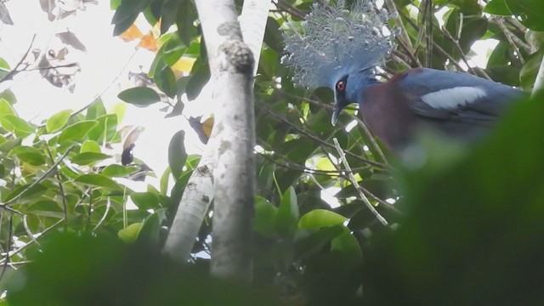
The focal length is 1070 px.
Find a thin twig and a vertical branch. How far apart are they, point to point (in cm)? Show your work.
Thin twig: pixel (317, 138), depth ≈ 211.8 cm
Vertical branch: pixel (357, 184), depth ≈ 201.4 cm
Difference across the image ≈ 11.1 cm
Depth difference = 211.8 - 201.4 = 10.4 cm
Straight-line distance = √(difference across the image² + depth difference²) = √(11.1² + 10.4²) = 15.2 cm
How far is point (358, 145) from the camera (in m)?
2.334
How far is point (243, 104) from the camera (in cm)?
143.3
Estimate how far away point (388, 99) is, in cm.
232.1
